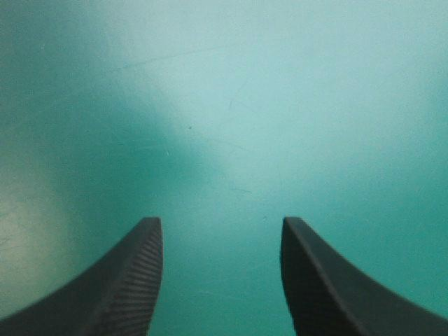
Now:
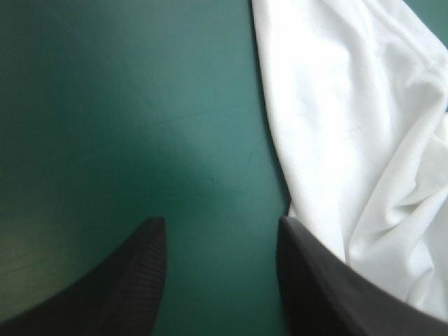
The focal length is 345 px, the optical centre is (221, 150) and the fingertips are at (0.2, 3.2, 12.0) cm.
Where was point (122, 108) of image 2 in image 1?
[89, 48]
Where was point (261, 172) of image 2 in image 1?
[243, 121]
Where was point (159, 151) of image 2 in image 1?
[132, 97]
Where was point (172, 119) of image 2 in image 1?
[146, 61]
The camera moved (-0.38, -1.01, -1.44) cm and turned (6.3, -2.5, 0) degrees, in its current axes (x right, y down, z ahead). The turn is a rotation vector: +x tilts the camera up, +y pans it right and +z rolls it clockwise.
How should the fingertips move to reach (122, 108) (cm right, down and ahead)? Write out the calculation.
Match in image 1: (89, 48)
Lens distortion: small
Corrected for the turn = (89, 48) rotated by (-6.3, 2.5, 0) degrees = (109, 89)
Shift in y = 89 - 108 = -19 px
Pixels from centre = 89 - 150 = -61 px
Depth = (focal length · move down - pixels from centre · move ahead) / shift = (345 · (-1.01) - (-61) · (-1.44)) / (-19) = (-348.45 - 87.84) / (-19) = -436.29 / (-19) = 23.0 cm
Right of the camera = (x - centre x) · depth / focal length = (122 - 221) · 23.0 / 345 = -6.6 cm
Down from the camera = (y - centre y) · depth / focal length = (108 - 150) · 23.0 / 345 = -2.8 cm
From the fingertips = (right, down, depth) - fingertips = (-6.6, -2.8, 23.0) - (0.2, 3.2, 12.0) = (-6.8, -6.0, 11.0) cm
Between the fingers? no
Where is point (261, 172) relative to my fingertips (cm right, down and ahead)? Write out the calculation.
Match in image 1: (243, 121)
Lens distortion: small
Corrected for the turn = (243, 121) rotated by (-6.3, 2.5, 0) degrees = (258, 159)
Shift in y = 159 - 172 = -13 px
Pixels from centre = 159 - 150 = 9 px
Depth = (focal length · move down - pixels from centre · move ahead) / shift = (345 · (-1.01) - 9 · (-1.44)) / (-13) = (-348.45 - (-12.96)) / (-13) = -335.49 / (-13) = 25.8 cm
Right of the camera = (x - centre x) · depth / focal length = (261 - 221) · 25.8 / 345 = 3.0 cm
Down from the camera = (y - centre y) · depth / focal length = (172 - 150) · 25.8 / 345 = 1.6 cm
From the fingertips = (right, down, depth) - fingertips = (3.0, 1.6, 25.8) - (0.2, 3.2, 12.0) = (2.8, -1.6, 13.8) cm
Between the fingers? no
